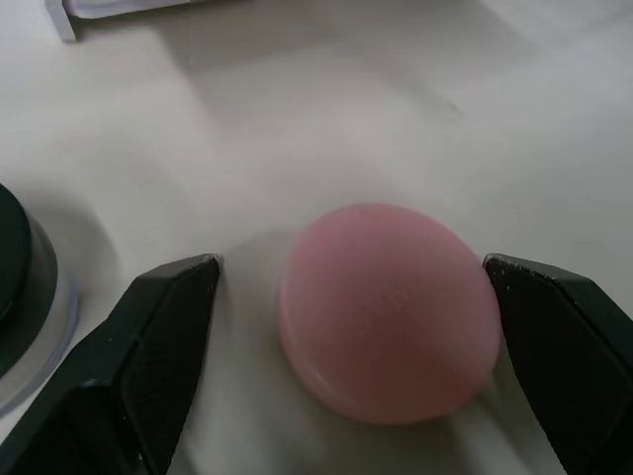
Which is further into the scene, the surface at column 402, row 269 or the surface at column 561, row 437?
The surface at column 402, row 269.
Judging by depth only, is the surface at column 99, row 33 nearer to the viewer than the pink sponge at pixel column 387, row 311?
No.
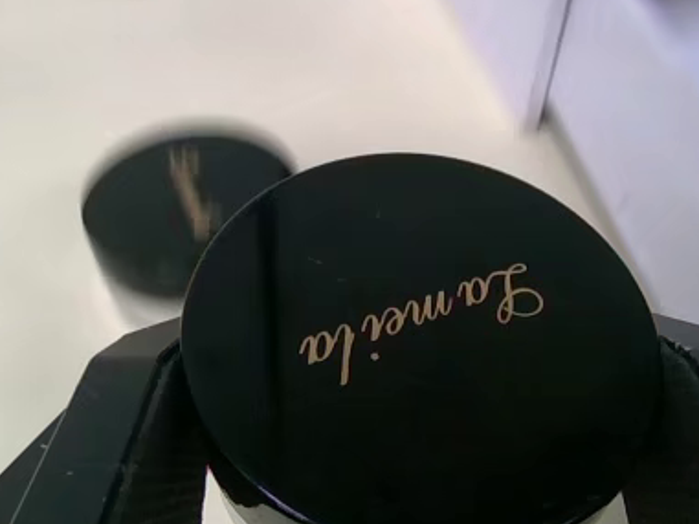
Which is further into the scene, the surface at column 446, row 41 or the black compact at pixel column 421, row 350?
The surface at column 446, row 41.
Judging by depth only, is the surface at column 472, row 312 nearer to the viewer than the surface at column 663, row 165?
Yes.
